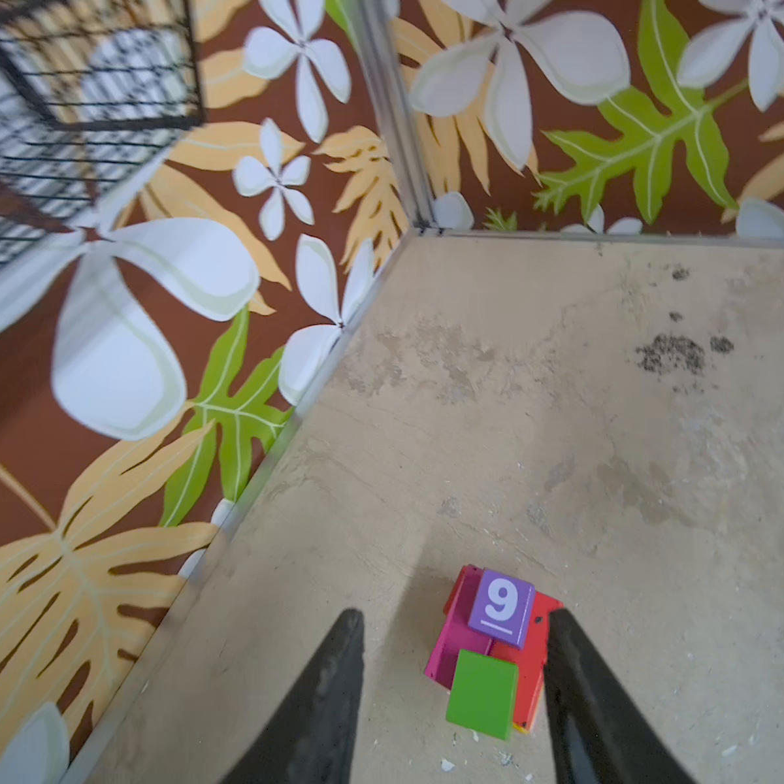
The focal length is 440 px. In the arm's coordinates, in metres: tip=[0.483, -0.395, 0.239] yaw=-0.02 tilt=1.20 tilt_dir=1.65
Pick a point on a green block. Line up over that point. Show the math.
Green block: at (485, 681)
Where the gripper would land: (532, 730)
Error right in the picture ≈ -0.019 m
Error up in the picture ≈ 0.018 m
Picture right, in the arm's axes = (cos(yaw), sin(yaw)) = (cos(-0.02), sin(-0.02)) = (1.000, -0.020)
Picture up, in the arm's axes = (-sin(yaw), cos(yaw)) = (0.020, 1.000)
Move = error right × picture right + error up × picture up = -0.019 × (1.000, -0.020) + 0.018 × (0.020, 1.000) = (-0.019, 0.018) m
Target = tip + move = (0.483, -0.395) + (-0.019, 0.018) = (0.464, -0.377) m
Distance to move = √((-0.019)² + 0.018²) = 0.026 m
Lined up to begin with (within 0.02 m)? 0.026 ≥ 0.02, so no
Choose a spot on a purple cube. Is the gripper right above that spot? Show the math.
Purple cube: at (506, 597)
Where the gripper would land: (532, 730)
Error right in the picture ≈ -0.005 m
Error up in the picture ≈ 0.053 m
Picture right, in the arm's axes = (cos(yaw), sin(yaw)) = (cos(-0.02), sin(-0.02)) = (1.000, -0.020)
Picture up, in the arm's axes = (-sin(yaw), cos(yaw)) = (0.020, 1.000)
Move = error right × picture right + error up × picture up = -0.005 × (1.000, -0.020) + 0.053 × (0.020, 1.000) = (-0.004, 0.053) m
Target = tip + move = (0.483, -0.395) + (-0.004, 0.053) = (0.479, -0.342) m
Distance to move = √((-0.004)² + 0.053²) = 0.053 m
Lined up (within 0.02 m)? 0.053 ≥ 0.02, so no
